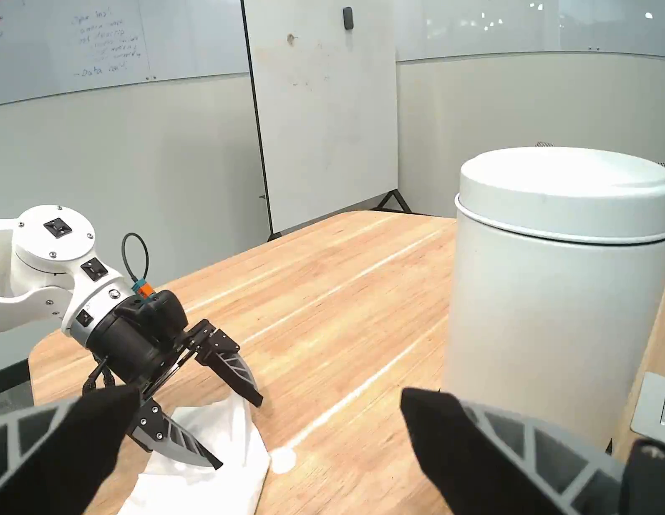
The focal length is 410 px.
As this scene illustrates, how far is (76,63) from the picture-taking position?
61.51 inches

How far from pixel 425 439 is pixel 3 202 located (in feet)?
6.460

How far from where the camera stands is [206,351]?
1.325 feet

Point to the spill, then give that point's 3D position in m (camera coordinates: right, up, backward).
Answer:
(281, 459), at (-0.047, -0.202, -0.387)

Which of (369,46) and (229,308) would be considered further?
(369,46)

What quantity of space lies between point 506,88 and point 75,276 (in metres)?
2.766

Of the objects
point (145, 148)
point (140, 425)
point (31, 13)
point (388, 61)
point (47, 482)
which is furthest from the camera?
point (388, 61)

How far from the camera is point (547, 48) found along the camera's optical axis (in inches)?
90.54

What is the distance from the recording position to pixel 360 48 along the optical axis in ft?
8.223

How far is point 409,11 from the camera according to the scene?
273.7 cm

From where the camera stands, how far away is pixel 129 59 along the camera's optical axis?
173.5cm

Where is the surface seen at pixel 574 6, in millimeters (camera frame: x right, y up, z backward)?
(1360, 1382, -2125)

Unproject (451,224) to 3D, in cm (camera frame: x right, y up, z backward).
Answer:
(29.4, 8.4, -103.3)

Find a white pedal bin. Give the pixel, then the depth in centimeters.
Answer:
(550, 283), 27.9 centimeters

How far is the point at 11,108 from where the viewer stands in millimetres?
1410

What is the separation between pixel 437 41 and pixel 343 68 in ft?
2.464

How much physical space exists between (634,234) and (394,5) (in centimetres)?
292.4

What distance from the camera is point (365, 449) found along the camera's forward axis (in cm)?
39.8

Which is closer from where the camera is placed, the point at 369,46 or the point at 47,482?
the point at 47,482
